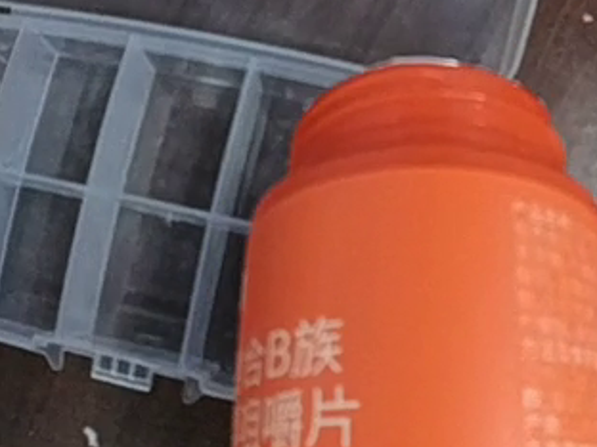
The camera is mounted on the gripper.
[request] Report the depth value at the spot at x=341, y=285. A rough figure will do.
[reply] 0.07 m.
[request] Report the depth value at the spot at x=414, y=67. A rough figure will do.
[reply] 0.09 m.
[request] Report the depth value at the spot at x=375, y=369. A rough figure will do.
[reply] 0.07 m.
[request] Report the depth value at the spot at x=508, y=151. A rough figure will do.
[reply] 0.08 m.
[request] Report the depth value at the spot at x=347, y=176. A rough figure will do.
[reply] 0.08 m.
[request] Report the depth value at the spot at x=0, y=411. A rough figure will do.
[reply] 0.13 m.
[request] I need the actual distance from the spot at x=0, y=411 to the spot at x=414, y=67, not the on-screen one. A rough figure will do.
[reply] 0.12 m.
